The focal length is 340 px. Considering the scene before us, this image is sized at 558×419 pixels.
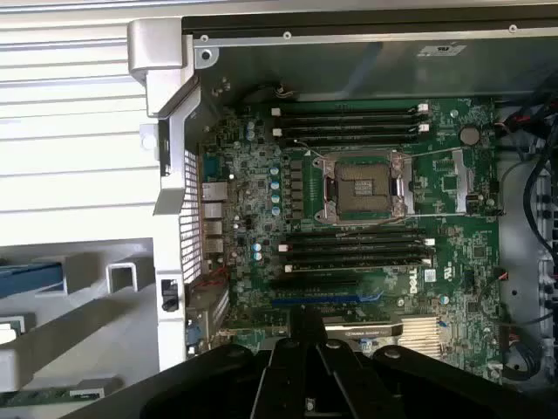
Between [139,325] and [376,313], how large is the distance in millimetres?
250

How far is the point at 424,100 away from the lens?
356 mm

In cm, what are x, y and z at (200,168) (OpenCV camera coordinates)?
(-7.7, -4.5, 34.0)

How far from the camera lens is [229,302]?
1.147 feet

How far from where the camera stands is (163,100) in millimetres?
210

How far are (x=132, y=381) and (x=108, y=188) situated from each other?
0.212 metres

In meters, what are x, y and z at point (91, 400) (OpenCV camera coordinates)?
(-0.193, 0.192, 0.348)

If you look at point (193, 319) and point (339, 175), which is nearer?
point (193, 319)

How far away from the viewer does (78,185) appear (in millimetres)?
375

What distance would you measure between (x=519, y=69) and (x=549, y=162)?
0.370 ft

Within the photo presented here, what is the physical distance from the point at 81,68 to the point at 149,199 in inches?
6.38

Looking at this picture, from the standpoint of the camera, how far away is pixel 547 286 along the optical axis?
0.362 metres

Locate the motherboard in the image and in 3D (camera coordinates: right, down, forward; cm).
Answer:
[367, 228], at (9.3, 1.5, 35.7)

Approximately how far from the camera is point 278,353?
10.2cm

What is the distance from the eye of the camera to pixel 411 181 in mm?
348

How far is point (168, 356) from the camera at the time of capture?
208 millimetres

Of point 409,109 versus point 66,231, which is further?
point 66,231

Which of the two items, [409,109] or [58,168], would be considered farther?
[58,168]
